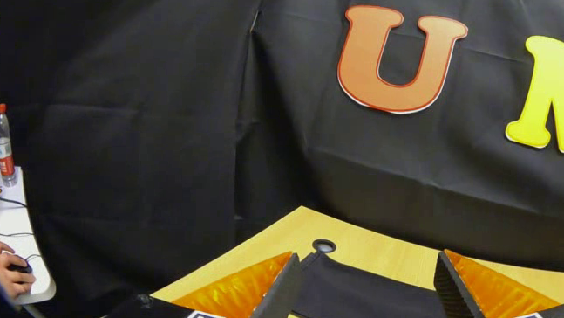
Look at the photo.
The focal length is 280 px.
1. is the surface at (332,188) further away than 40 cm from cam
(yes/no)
yes
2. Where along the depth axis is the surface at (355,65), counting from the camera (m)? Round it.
~0.61 m
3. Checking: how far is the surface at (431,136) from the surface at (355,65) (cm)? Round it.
~26 cm
